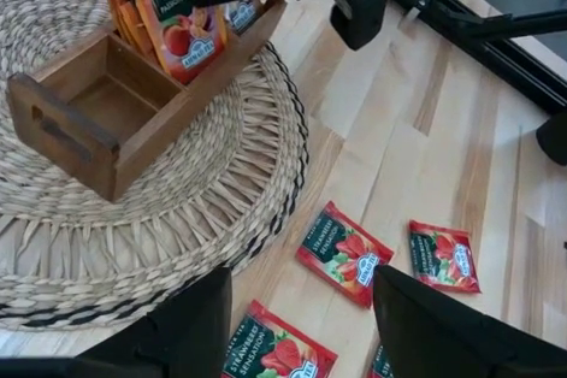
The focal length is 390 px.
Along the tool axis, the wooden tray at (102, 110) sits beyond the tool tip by 0.194 m.
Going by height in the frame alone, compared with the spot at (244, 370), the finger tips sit higher.
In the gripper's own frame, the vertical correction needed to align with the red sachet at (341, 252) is 0.083 m down.
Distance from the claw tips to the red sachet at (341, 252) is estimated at 0.222 m.
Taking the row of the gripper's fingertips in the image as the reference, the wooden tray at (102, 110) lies above it.
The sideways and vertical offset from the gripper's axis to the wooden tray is 0.131 m to the left and 0.033 m up.
